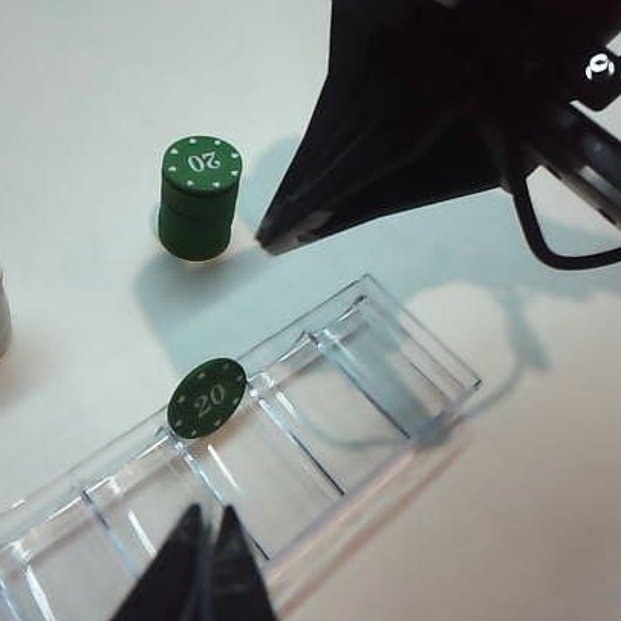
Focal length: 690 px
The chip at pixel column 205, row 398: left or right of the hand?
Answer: Left!
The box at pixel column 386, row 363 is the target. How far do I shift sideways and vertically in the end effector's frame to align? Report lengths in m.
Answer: The sideways and vertical offset from the gripper's axis to the box at pixel column 386, row 363 is 0.061 metres right and 0.129 metres down.
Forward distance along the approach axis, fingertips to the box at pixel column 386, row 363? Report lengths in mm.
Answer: Around 205 millimetres forward.
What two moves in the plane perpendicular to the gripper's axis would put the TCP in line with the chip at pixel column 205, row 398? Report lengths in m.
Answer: Move the gripper 0.021 metres left and 0.110 metres down.
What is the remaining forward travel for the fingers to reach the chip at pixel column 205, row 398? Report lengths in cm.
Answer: Around 15.6 centimetres forward.
